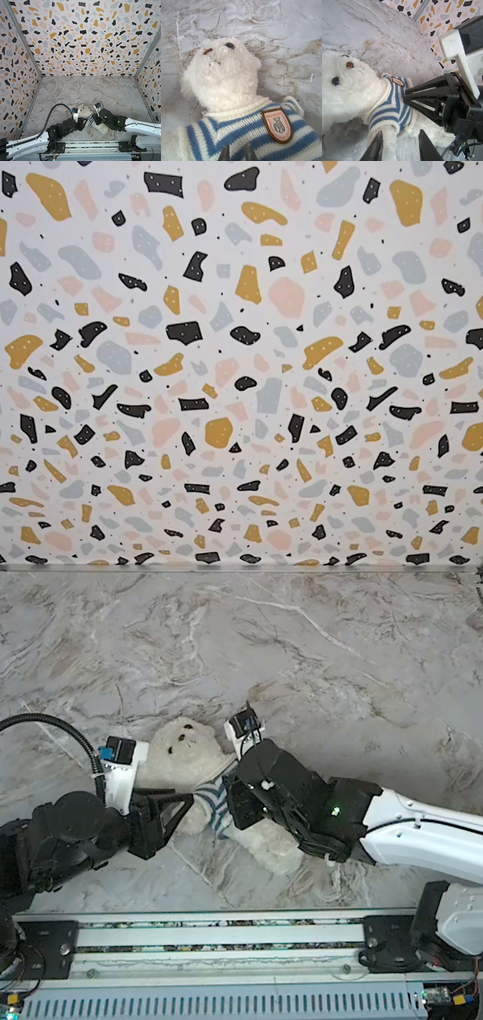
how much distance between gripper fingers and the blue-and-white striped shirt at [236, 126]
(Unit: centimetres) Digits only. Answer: 2.4
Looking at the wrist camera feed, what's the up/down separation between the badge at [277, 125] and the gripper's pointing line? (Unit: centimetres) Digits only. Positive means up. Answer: +0.4
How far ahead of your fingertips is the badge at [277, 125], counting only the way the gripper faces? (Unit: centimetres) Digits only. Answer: 2.3
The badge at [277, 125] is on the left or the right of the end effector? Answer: right
